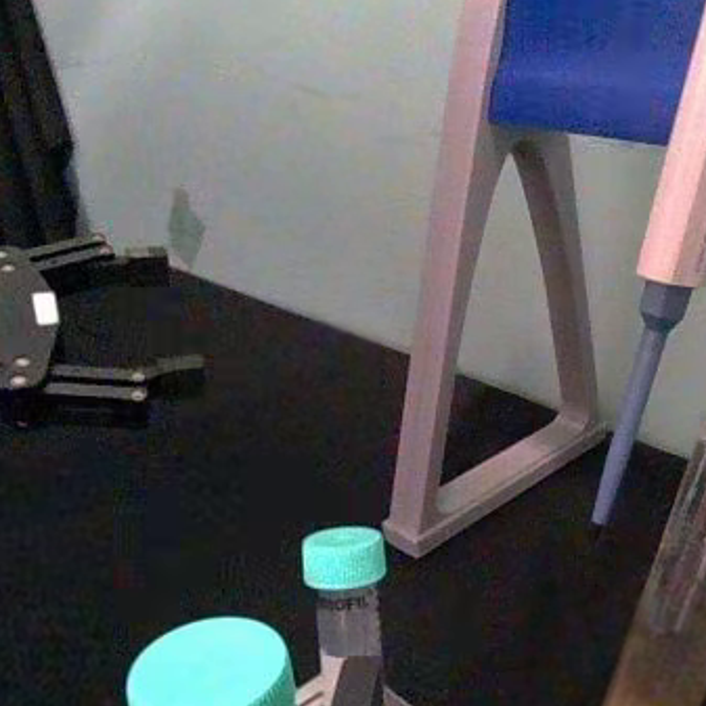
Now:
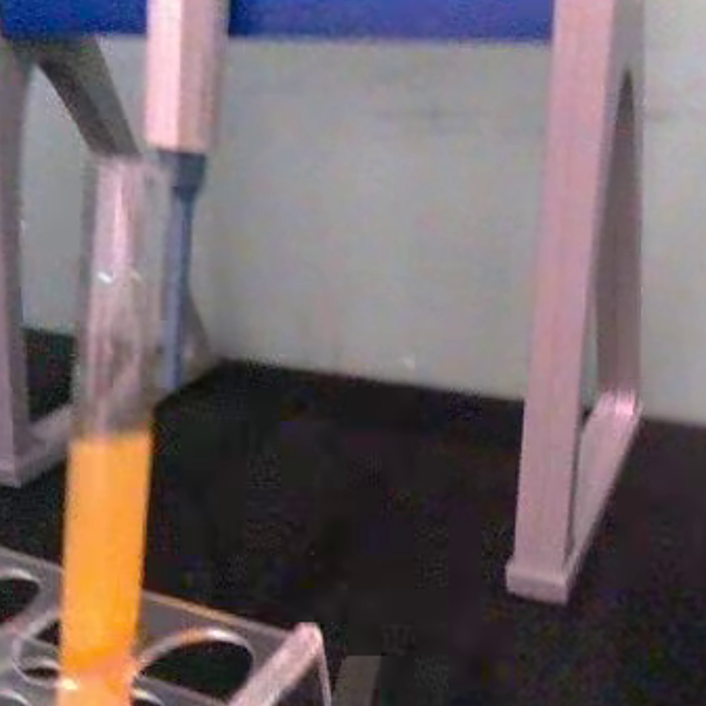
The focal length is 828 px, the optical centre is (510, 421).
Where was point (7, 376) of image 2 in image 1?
[429, 452]
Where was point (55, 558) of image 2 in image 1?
[454, 661]
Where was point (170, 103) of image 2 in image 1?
[672, 239]
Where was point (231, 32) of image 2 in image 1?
out of view
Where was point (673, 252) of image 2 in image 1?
out of view
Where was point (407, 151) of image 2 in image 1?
out of view
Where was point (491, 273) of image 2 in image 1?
out of view
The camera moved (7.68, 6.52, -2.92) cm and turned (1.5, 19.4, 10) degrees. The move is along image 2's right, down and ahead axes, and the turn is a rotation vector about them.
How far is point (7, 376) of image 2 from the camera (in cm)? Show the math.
Same point in image 1: (429, 452)
Lens distortion: small
Without the rotation = (429, 452) rotated by (-1.5, -19.4, -10) degrees = (135, 519)
Shift in y = 519 - 376 = 143 px
Pixels from centre = 519 - 421 = 98 px
Depth = (focal length · move down - pixels from centre · move ahead) / shift = (828 · 6.52 - 98 · (-2.92)) / 143 = (5398.56 - (-286.16)) / 143 = 5684.72 / 143 = 39.8 cm
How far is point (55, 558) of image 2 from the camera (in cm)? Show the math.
Same point in image 1: (454, 661)
Lens distortion: small
Without the rotation = (454, 661) rotated by (-1.5, -19.4, -10) degrees = (204, 737)
Shift in y = 737 - 558 = 179 px
Pixels from centre = 737 - 421 = 316 px
Depth = (focal length · move down - pixels from centre · move ahead) / shift = (828 · 6.52 - 316 · (-2.92)) / 179 = (5398.56 - (-922.72)) / 179 = 6321.28 / 179 = 35.3 cm
